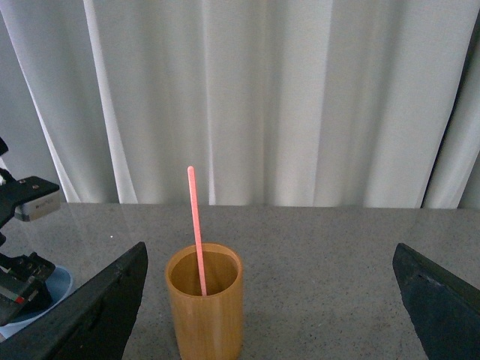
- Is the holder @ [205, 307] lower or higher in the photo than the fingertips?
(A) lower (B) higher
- (A)
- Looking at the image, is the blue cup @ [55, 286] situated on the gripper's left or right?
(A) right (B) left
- (B)
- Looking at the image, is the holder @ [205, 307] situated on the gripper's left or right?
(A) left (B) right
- (A)
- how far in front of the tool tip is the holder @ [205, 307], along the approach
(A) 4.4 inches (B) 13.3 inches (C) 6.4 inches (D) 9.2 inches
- (A)
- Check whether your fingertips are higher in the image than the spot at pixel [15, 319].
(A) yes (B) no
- (A)
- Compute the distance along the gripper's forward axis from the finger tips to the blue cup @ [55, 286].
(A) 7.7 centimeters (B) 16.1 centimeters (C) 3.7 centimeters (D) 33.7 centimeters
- (B)
